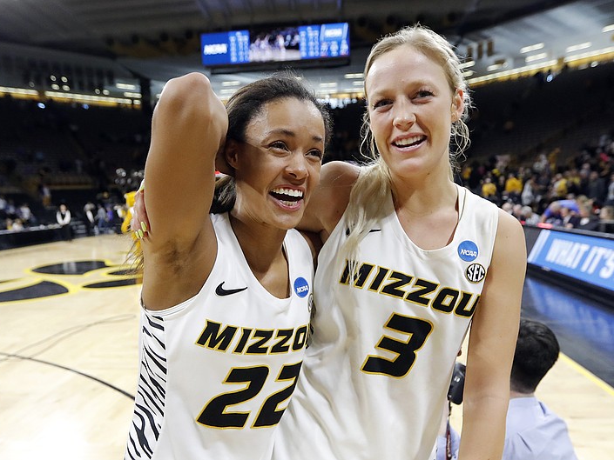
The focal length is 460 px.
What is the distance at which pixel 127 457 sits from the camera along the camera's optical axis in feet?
4.07

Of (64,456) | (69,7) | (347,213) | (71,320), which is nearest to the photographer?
(347,213)

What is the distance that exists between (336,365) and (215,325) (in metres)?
0.39

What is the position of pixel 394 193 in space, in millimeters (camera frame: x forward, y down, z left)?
(1307, -105, -253)

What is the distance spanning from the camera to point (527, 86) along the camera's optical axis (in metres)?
17.9

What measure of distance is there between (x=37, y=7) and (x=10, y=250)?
650 centimetres

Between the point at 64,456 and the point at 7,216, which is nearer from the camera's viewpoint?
the point at 64,456

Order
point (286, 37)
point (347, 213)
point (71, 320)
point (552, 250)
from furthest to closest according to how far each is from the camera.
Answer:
point (286, 37) → point (552, 250) → point (71, 320) → point (347, 213)

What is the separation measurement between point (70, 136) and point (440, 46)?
22.8 meters

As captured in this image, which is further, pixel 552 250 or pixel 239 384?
pixel 552 250

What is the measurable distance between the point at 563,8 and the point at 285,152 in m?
14.6

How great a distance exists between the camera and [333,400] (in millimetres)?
1223

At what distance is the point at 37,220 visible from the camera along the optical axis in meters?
15.3

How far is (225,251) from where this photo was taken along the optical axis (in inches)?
41.5

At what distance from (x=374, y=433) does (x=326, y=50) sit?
388 inches

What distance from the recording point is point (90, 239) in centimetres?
1423

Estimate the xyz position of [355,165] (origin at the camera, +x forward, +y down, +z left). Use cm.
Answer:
(141, -20, -15)

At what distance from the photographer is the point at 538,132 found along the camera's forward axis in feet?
54.8

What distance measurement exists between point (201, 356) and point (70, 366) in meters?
3.52

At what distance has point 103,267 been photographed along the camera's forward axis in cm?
870

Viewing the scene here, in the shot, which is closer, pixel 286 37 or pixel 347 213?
pixel 347 213

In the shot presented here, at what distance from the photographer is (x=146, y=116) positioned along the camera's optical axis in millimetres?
19490

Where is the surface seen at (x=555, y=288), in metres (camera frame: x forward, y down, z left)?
(5.90, 0.76, -3.26)
